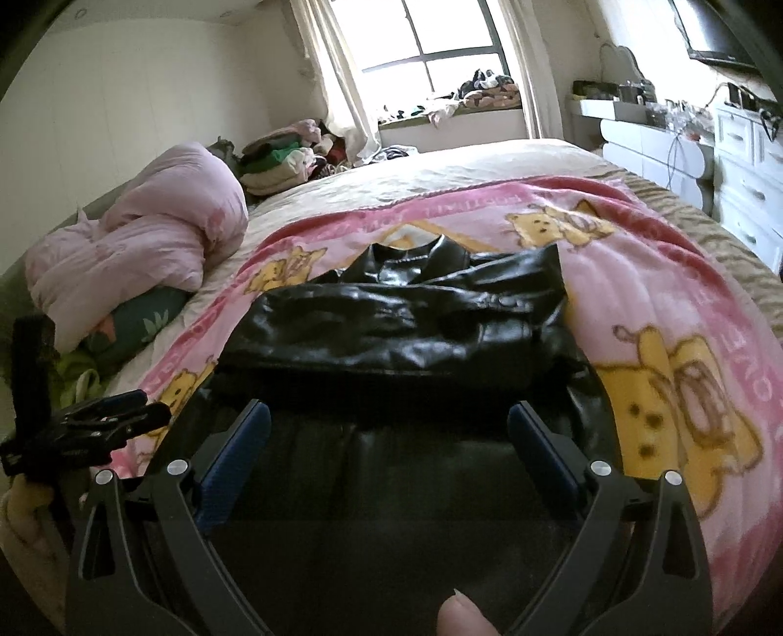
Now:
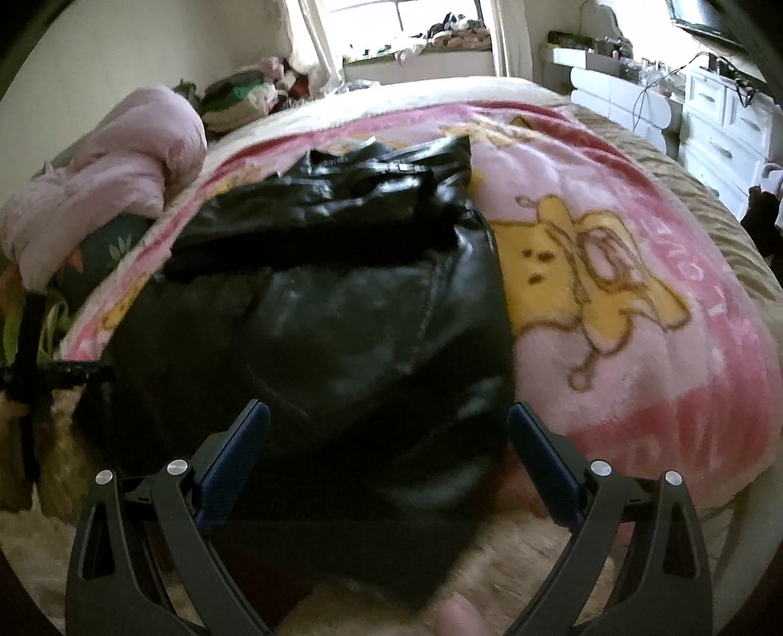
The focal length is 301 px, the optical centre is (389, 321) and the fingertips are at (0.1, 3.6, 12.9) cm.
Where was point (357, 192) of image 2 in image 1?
[450, 329]
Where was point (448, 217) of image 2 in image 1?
[559, 374]
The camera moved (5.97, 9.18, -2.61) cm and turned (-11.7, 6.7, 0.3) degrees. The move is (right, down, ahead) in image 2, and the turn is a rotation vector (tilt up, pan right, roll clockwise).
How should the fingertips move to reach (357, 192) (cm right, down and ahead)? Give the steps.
Same point in image 1: (450, 329)
Lens distortion: too large to triangulate
Depth: about 31.7 cm
Right of the camera: about -3.5 cm
Down from the camera: about -14.6 cm
Offset = (right, down, depth) - fingertips = (-3.5, -14.6, 31.7) - (0.1, 3.6, 12.9) = (-3.6, -18.2, 18.8) cm
Would the fingertips close on that exact spot? no
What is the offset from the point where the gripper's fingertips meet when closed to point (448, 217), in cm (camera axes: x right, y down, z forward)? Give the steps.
Same point in image 1: (559, 374)
Lens distortion: too large to triangulate
Depth: about 25.7 cm
Right of the camera: about 5.3 cm
Down from the camera: about -9.4 cm
Offset = (right, down, depth) - fingertips = (5.3, -9.4, 25.7) - (0.1, 3.6, 12.9) = (5.2, -13.0, 12.8) cm
Would the fingertips close on that exact spot? no
